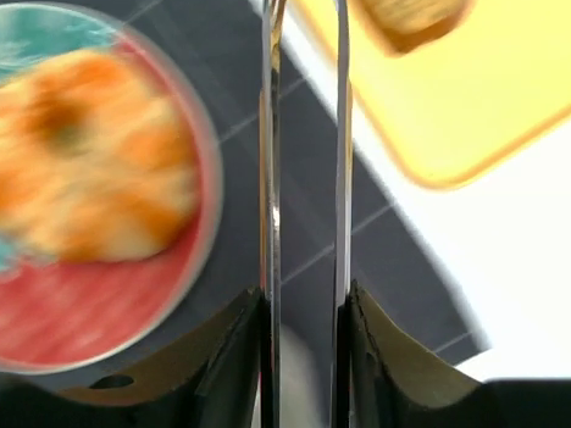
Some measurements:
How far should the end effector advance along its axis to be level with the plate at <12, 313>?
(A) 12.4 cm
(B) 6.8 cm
B

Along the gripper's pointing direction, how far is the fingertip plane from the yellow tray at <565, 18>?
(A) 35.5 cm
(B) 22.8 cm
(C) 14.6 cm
B

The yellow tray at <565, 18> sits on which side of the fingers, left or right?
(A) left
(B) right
B

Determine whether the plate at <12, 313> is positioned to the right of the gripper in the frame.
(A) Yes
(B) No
B

